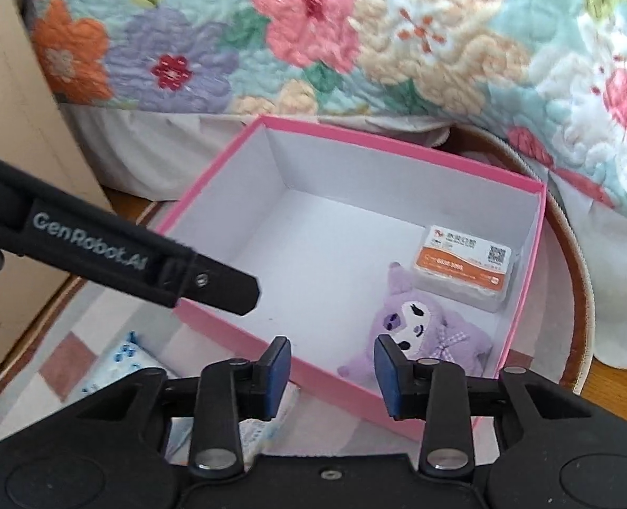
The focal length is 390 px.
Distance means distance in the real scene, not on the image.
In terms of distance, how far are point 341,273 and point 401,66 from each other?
0.203 metres

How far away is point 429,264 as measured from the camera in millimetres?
336

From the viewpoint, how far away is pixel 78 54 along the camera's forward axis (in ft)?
1.223

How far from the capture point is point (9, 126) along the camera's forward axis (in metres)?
0.319

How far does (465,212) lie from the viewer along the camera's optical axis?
1.121ft

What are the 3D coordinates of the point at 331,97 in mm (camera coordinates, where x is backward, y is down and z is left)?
(-387, -163, -17)

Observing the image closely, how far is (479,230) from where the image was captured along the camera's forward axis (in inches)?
13.72

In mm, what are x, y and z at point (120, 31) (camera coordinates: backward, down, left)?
(-350, -250, 220)

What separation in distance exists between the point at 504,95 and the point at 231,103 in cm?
30.1

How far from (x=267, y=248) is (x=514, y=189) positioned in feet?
0.846

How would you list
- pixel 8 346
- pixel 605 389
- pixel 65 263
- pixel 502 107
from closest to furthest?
1. pixel 65 263
2. pixel 502 107
3. pixel 605 389
4. pixel 8 346

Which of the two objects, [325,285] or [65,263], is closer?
[65,263]

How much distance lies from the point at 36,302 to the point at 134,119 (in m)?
0.269

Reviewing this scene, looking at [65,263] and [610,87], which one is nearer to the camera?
[65,263]

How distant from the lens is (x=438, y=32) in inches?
9.23

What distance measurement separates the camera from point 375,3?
0.253 metres

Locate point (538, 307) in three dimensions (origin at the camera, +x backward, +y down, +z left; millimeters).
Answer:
(-324, 50, -211)

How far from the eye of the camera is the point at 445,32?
230 millimetres

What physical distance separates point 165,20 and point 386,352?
0.412 metres

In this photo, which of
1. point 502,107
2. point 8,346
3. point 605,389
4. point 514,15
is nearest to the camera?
point 514,15

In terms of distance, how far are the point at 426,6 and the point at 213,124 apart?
0.963 ft

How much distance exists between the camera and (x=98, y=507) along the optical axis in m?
0.043
